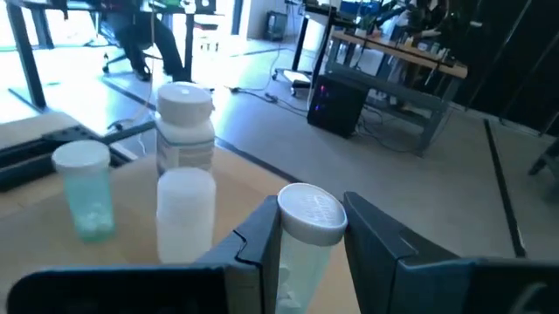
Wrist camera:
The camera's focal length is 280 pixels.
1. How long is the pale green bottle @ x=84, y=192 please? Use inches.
2.6 inches.
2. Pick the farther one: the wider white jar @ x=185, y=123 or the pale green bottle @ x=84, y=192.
It would be the wider white jar.
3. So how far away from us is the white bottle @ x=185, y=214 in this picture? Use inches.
6.2 inches or so.
